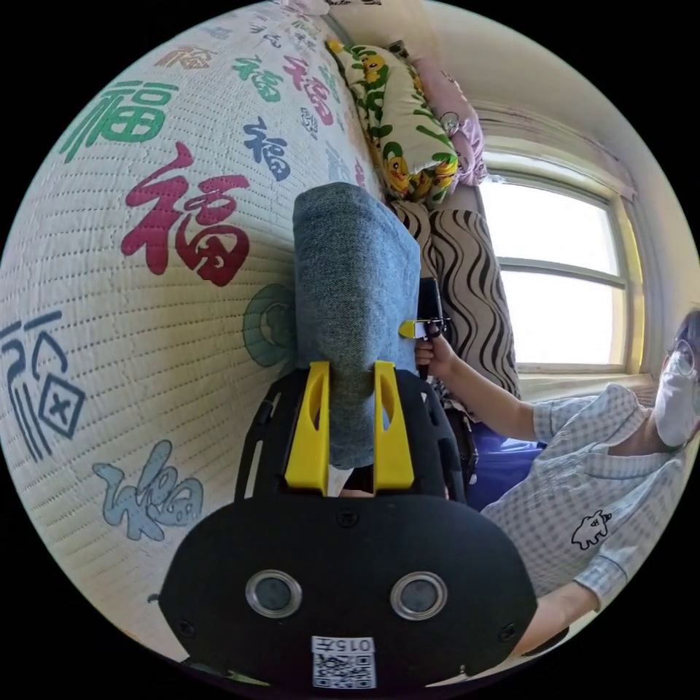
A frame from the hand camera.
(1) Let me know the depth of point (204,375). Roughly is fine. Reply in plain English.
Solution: The camera is 14 centimeters from point (204,375).
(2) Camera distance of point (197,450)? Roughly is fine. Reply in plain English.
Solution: It's about 12 centimeters away.
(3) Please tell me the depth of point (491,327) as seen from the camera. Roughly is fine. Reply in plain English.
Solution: I'd say 85 centimeters.
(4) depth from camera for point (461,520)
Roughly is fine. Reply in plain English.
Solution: Looks like 4 centimeters.
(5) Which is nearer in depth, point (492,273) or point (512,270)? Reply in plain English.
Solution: Point (492,273) is closer to the camera.
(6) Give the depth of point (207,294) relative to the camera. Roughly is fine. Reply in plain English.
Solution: About 13 centimeters from the camera.
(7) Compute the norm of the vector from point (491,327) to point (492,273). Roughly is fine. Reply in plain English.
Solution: roughly 27 centimeters
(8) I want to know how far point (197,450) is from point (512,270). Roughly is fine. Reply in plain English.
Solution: Roughly 179 centimeters in a straight line.
